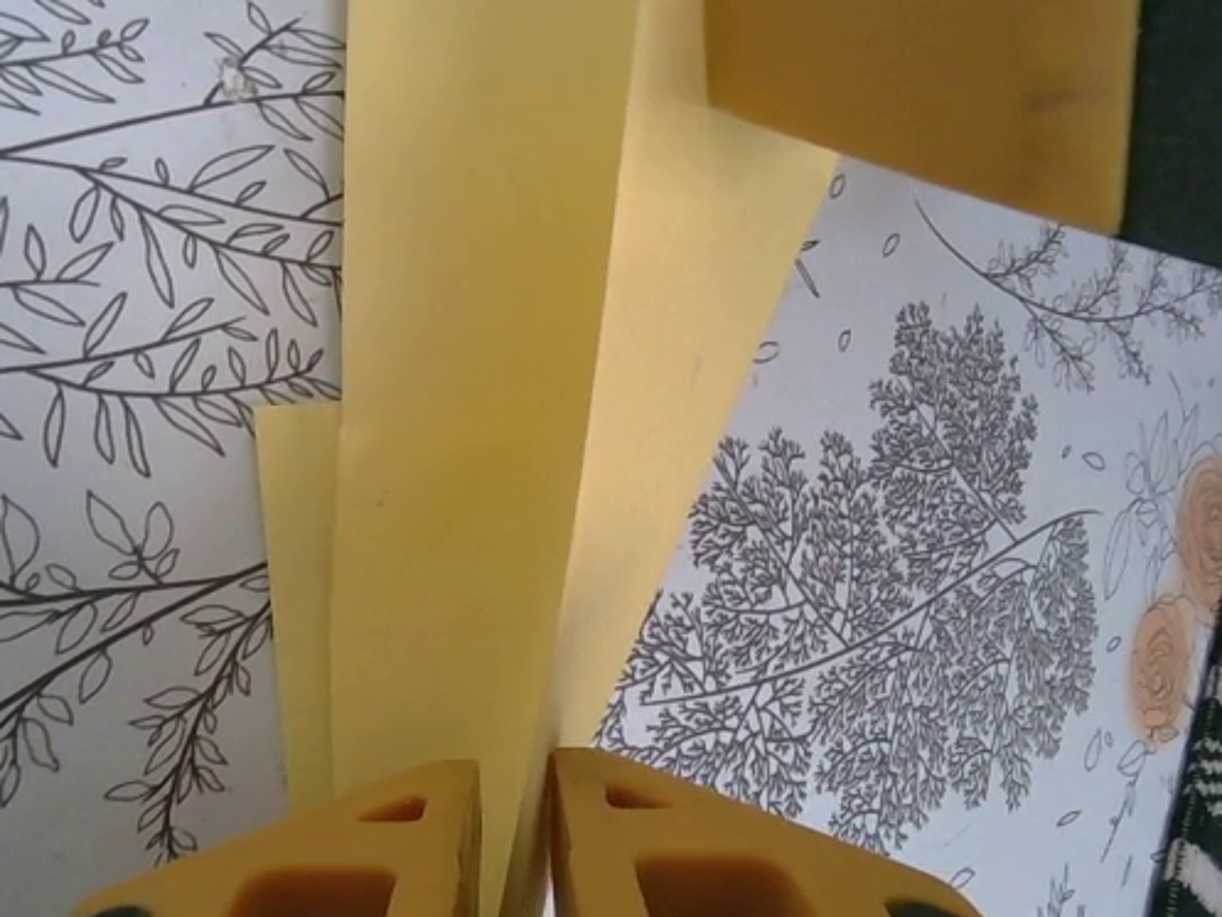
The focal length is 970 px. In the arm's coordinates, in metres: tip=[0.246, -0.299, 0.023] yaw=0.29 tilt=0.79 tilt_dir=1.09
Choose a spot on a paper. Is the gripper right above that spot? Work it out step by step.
Paper: at (458, 465)
Spot straight below the gripper: (482, 788)
Error right in the image ≈ 0.001 m
Error up in the image ≈ 0.033 m
Image right, in the arm's axes = (cos(yaw), sin(yaw)) = (cos(0.29), sin(0.29)) = (0.958, 0.286)
Image up, in the arm's axes = (-sin(yaw), cos(yaw)) = (-0.286, 0.958)
Move = error right · image right + error up · image up = 0.001 · (0.958, 0.286) + 0.033 · (-0.286, 0.958) = (-0.008, 0.032) m
Target = tip + move = (0.246, -0.299) + (-0.008, 0.032) = (0.238, -0.267) m
Distance to move = √((-0.008)² + 0.032²) = 0.033 m
Lined up (within 0.02 m)? 0.033 ≥ 0.02, so no
